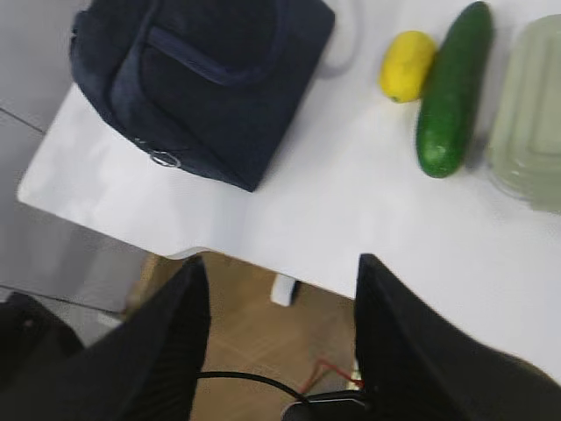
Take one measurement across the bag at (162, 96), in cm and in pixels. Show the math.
Real size ~ 21.3 cm
Opposite edges: (85, 96), (302, 96)
Apparent size = 302 - 85 = 217 px
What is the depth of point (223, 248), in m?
0.452
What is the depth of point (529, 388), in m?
0.062
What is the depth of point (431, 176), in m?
0.354
